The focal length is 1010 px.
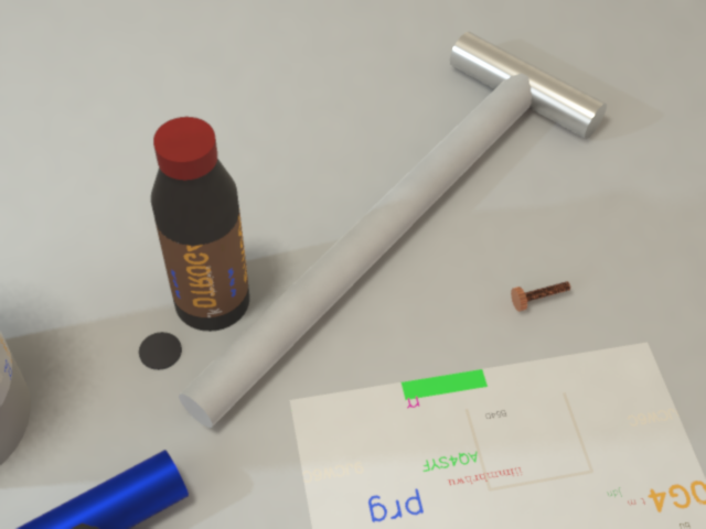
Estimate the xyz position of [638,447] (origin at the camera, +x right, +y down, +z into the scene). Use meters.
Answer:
(0.154, 0.099, 0.548)

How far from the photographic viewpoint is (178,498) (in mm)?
512

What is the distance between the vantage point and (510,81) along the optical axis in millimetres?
679

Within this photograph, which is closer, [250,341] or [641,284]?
[250,341]

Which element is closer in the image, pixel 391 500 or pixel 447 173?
pixel 391 500

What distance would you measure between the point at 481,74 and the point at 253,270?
0.217 m

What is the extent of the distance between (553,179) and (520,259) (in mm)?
71

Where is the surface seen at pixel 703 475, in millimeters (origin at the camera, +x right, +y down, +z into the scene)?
(187, 113, 539)

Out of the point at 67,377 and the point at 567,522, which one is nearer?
the point at 567,522

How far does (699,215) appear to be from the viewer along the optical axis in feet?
2.115

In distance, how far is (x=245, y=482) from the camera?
53.3 centimetres

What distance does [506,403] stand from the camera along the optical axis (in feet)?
1.845

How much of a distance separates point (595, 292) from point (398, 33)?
0.255 m

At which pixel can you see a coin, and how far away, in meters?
(160,351), 0.577 meters

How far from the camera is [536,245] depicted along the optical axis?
24.74 inches

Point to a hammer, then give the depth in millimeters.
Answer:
(392, 216), 609 millimeters

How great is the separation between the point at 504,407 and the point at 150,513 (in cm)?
19.9

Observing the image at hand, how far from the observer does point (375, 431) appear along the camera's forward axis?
0.551 metres

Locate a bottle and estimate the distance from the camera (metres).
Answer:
[199,226], 0.509 metres

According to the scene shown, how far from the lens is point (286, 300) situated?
22.49 inches

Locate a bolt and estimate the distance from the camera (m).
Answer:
[535, 294], 0.595 m
